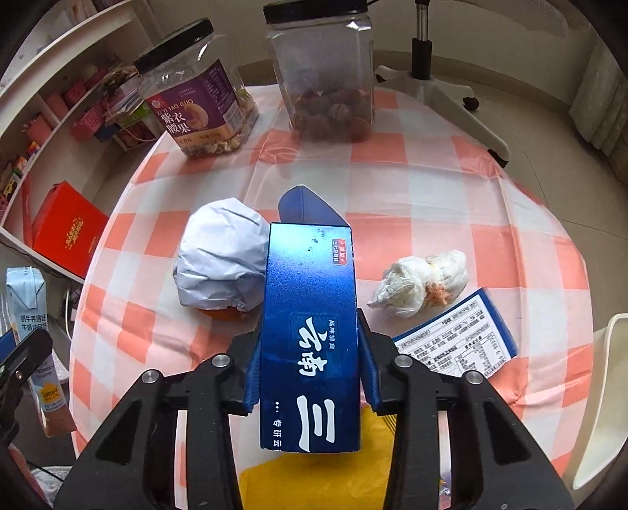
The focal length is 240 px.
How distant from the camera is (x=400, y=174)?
0.678 feet

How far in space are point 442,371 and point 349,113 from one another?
243mm

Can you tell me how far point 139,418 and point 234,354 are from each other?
1.77 inches

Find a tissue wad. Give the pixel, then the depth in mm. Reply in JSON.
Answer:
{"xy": [424, 284], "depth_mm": 130}

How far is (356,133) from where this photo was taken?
231 millimetres

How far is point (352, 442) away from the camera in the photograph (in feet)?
0.246

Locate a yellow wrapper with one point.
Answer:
(322,478)

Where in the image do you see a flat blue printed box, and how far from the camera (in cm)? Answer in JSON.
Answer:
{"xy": [459, 341], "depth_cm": 12.7}

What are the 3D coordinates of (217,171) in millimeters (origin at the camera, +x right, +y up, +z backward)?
(-113, 99, -254)

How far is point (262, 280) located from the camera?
0.145 m

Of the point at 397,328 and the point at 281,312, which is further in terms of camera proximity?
the point at 397,328

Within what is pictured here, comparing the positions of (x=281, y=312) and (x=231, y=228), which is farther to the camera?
(x=231, y=228)

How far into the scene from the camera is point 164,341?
7.13 inches

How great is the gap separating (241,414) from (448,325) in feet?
0.424

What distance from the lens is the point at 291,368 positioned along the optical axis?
8.8 cm

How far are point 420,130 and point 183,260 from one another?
266 mm

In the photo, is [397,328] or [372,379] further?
[397,328]

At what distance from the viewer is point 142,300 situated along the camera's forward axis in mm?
203

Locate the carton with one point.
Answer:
[29,306]

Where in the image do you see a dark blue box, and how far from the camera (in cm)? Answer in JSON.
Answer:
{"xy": [309, 334], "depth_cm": 9.4}

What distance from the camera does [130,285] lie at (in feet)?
0.706

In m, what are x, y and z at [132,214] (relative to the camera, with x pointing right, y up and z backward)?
(-0.252, 0.059, -0.264)
